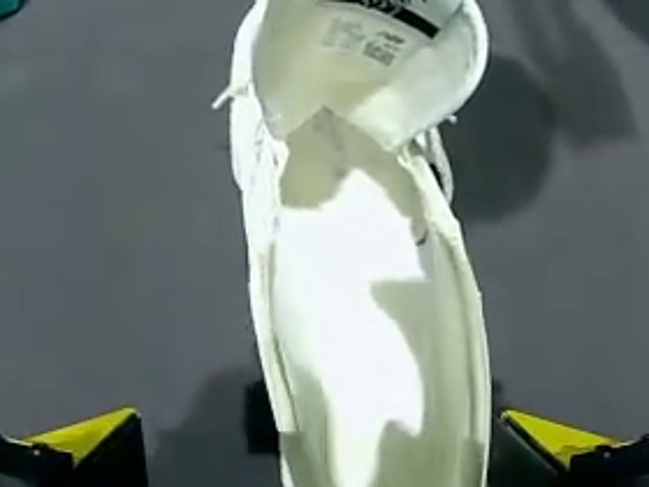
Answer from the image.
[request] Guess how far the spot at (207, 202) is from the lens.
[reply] around 27.1cm
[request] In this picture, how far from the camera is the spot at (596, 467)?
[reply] around 6.5cm
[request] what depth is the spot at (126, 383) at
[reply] around 24.8cm
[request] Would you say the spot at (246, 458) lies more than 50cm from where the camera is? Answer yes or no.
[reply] no
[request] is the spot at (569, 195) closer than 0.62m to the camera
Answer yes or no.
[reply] yes
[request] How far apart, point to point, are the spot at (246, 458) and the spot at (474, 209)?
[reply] around 18.2cm
